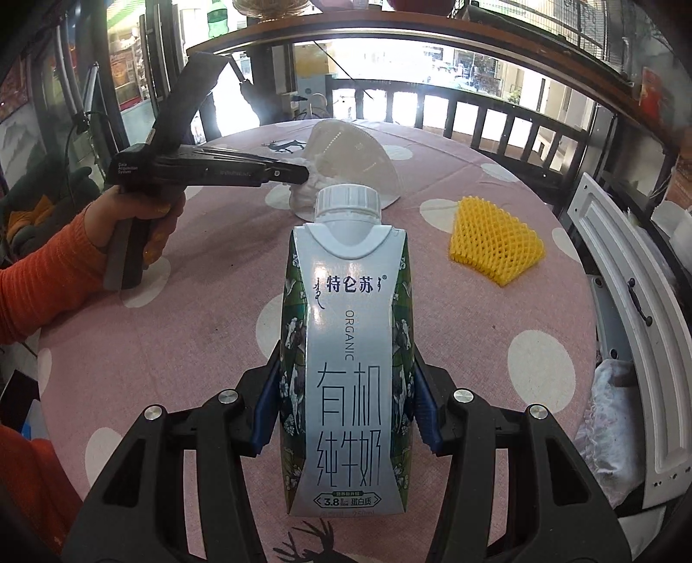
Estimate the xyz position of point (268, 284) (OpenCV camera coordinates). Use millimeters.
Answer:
(-68, 3, 220)

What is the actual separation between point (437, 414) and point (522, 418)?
3.0 centimetres

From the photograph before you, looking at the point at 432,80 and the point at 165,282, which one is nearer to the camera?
the point at 165,282

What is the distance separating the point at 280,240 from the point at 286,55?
111.7 centimetres

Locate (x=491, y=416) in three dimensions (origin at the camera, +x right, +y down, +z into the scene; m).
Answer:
(0.043, 0.041, 0.064)

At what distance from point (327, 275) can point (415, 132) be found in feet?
1.747

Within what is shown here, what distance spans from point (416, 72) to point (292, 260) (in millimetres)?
1255

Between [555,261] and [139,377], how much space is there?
1.380 ft

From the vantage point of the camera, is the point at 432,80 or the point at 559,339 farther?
the point at 432,80

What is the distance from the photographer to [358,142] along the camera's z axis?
0.817 feet

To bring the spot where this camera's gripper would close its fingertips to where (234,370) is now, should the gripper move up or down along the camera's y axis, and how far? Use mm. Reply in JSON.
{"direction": "down", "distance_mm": 26}

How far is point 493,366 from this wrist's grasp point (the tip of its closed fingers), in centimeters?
11.2

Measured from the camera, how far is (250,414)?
2.80 inches

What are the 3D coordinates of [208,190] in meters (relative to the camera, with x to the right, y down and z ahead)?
(-0.211, -0.137, 0.347)

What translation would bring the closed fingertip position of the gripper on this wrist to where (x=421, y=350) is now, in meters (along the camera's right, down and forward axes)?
(0.050, 0.012, 0.047)

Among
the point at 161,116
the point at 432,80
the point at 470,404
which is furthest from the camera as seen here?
the point at 432,80

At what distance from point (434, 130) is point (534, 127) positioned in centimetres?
50.9

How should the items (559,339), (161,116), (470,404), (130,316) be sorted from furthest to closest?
(130,316) > (559,339) > (161,116) > (470,404)

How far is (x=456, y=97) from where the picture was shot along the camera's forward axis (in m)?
0.889

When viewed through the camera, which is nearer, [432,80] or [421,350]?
[421,350]

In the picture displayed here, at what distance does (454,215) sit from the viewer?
0.285 metres

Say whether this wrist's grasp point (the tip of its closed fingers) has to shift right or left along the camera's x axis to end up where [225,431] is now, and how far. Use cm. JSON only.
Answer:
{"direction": "left", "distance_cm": 3.5}

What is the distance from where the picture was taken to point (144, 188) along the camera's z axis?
0.145 m

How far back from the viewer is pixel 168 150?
141 millimetres

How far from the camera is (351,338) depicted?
92 mm

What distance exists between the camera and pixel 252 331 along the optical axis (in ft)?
0.620

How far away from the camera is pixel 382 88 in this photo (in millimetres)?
945
